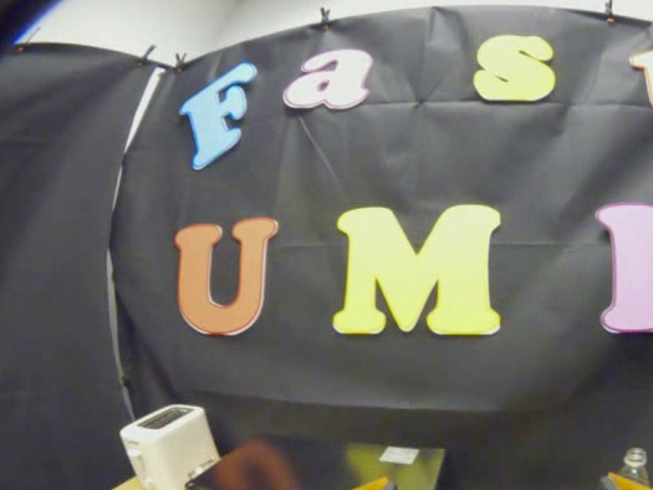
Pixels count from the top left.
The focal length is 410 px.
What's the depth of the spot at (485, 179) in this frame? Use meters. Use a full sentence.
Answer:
The spot at (485, 179) is at a depth of 0.782 m.
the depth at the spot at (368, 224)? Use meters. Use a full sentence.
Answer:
In camera coordinates, the spot at (368, 224) has a depth of 0.857 m.
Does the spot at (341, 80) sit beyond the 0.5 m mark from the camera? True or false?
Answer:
True
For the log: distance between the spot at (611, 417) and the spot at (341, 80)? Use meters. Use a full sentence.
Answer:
Measured in 3D, the distance from the spot at (611, 417) to the spot at (341, 80) is 1.091 m.
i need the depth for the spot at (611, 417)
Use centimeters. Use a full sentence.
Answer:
From the lens, the spot at (611, 417) is about 55.8 cm away.
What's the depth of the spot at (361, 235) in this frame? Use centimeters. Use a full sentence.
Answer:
Looking through the camera, the spot at (361, 235) is about 85.9 cm away.
